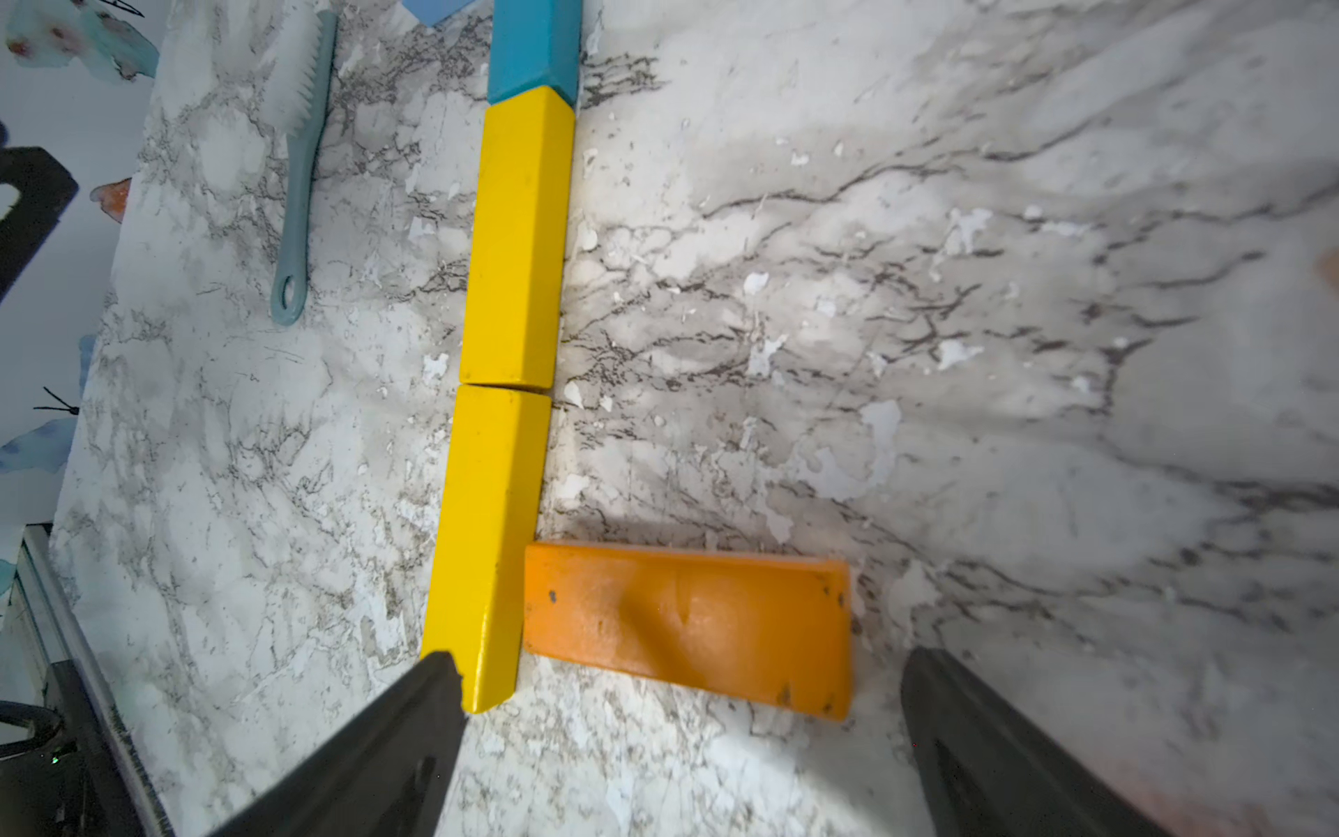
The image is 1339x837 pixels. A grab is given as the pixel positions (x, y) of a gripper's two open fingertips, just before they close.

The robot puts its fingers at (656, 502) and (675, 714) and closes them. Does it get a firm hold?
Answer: Yes

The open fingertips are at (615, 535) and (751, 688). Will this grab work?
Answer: No

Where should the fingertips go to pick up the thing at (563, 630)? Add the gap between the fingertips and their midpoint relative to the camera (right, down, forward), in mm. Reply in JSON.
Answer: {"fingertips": [[676, 500], [678, 714]], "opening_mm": 51, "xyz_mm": [1, 47, 124]}

